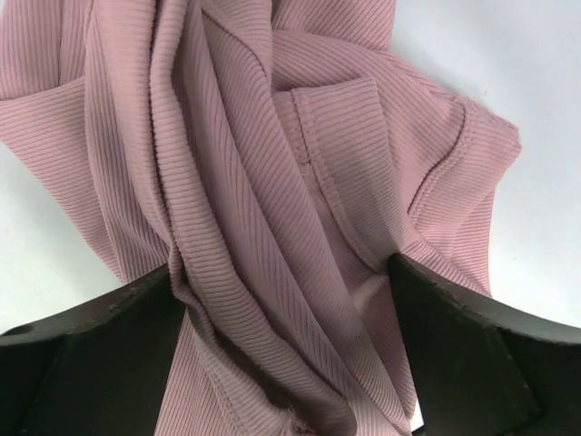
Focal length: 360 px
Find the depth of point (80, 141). around 12.3cm
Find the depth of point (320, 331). around 11.6cm
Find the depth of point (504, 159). around 13.2cm
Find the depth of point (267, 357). around 11.2cm
